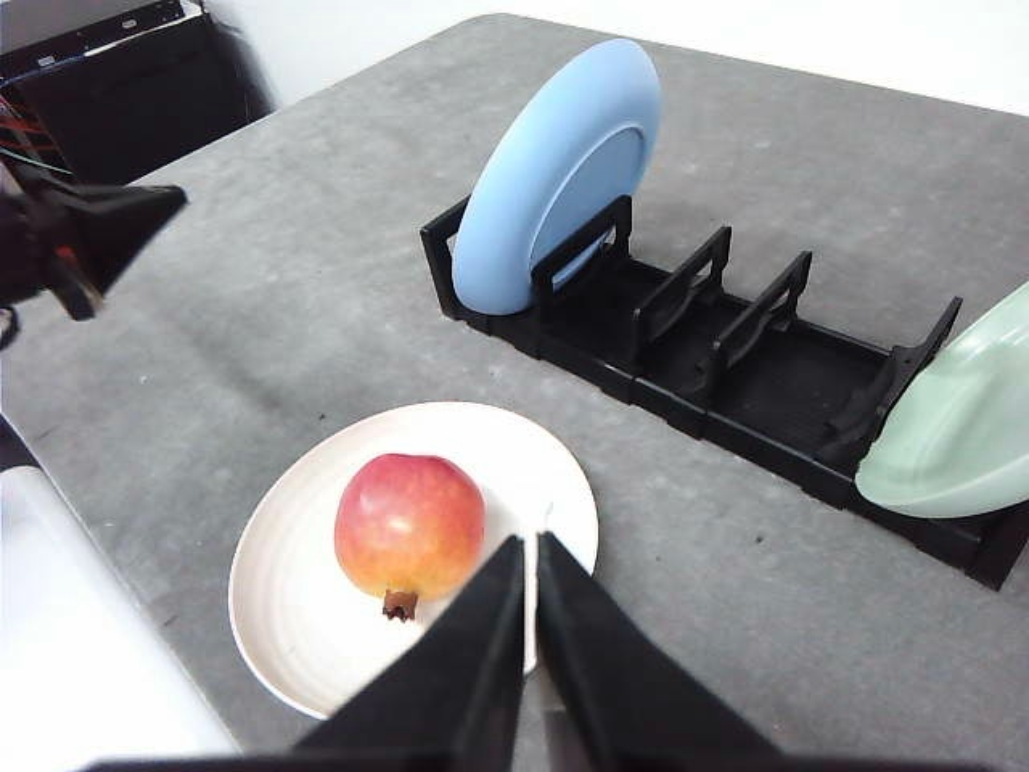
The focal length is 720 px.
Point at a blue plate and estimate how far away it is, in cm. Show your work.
Pixel: (573, 151)
Opposite edges: (453, 284), (653, 68)
Size in the image = sqrt((653 - 453)^2 + (284 - 68)^2) = 294 px
Real size: about 18.3 cm
Depth = focal length * real size / size in the image = 720 * 18.3 / 294 = 44.8 cm
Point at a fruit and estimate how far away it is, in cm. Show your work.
Pixel: (412, 510)
Opposite edges: (354, 583), (463, 473)
Size in the image = sqrt((463 - 354)^2 + (583 - 473)^2) = 155 px
Real size: about 7.8 cm
Depth = focal length * real size / size in the image = 720 * 7.8 / 155 = 36.2 cm
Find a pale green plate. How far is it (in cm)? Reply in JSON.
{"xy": [949, 457], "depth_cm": 38.2}
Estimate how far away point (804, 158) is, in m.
0.658
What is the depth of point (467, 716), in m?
0.071
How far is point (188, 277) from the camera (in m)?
0.656
